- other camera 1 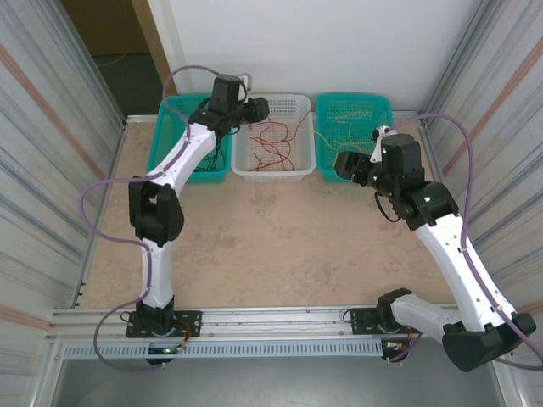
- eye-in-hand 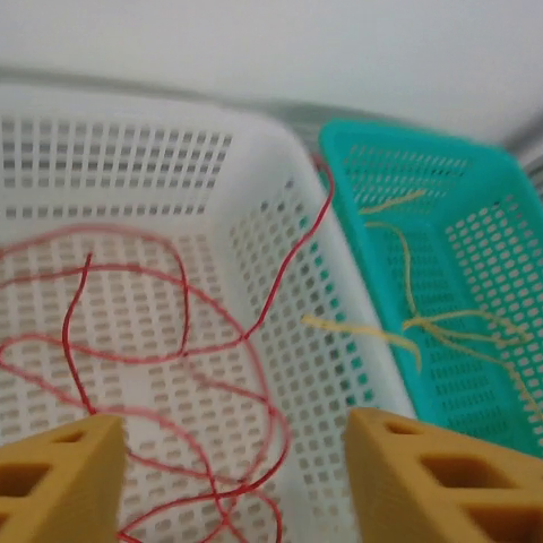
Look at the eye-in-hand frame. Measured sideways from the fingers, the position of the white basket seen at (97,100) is 0.082 m left.
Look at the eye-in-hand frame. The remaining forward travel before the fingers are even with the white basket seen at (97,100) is 0.219 m.
